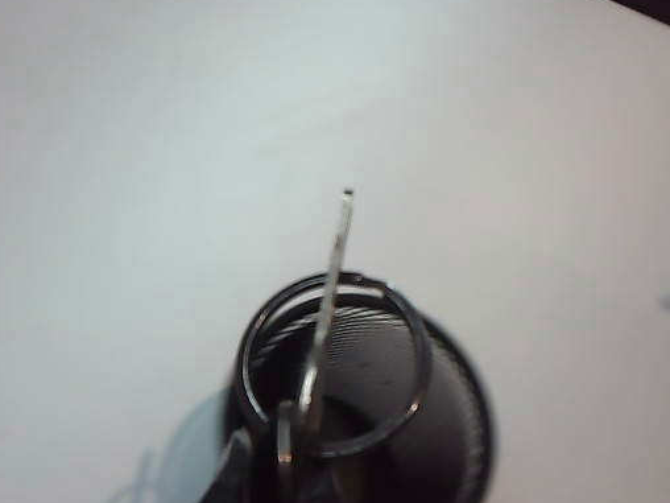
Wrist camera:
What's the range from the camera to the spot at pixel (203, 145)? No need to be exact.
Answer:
366mm
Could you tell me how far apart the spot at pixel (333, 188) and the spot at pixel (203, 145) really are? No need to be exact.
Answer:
83mm
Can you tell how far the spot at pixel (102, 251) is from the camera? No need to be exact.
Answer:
314mm
